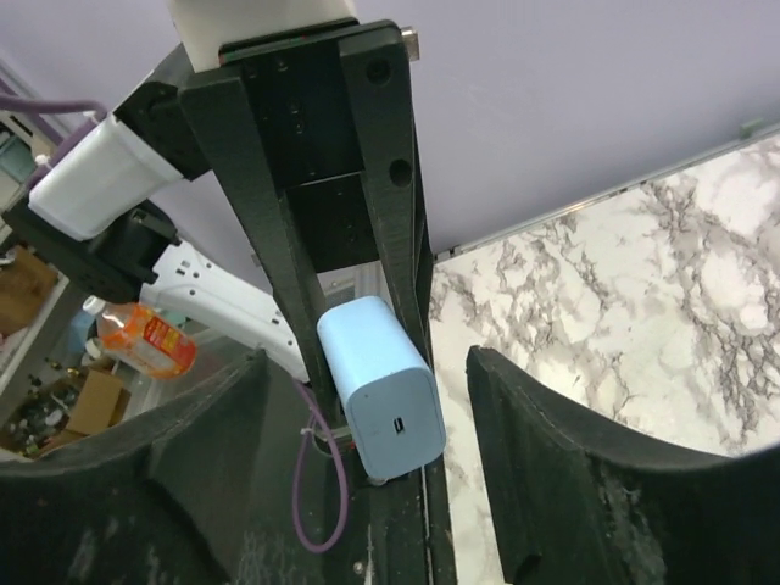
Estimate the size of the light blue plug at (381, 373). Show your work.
True span ≈ 5.6 cm
Opposite edges: (357, 300), (414, 470)
Apparent span = √((414 − 357)² + (470 − 300)²) = 179 px
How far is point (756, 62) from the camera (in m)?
0.604
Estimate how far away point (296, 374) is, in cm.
51.8
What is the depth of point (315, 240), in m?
0.208
